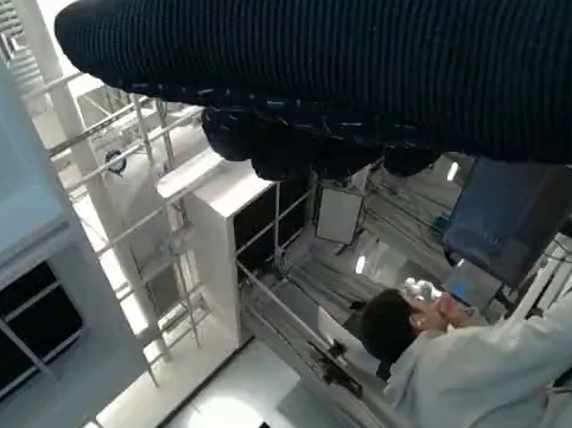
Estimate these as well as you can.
the spot at pixel (132, 70) depth (from camera):
3.5 inches
the spot at pixel (423, 388) depth (from camera):
41.4 inches
the seated person @ (495, 381) depth (from camera):
38.4 inches
the spot at pixel (148, 20) depth (from camera):
3.2 inches
the spot at pixel (146, 30) depth (from camera):
3.3 inches
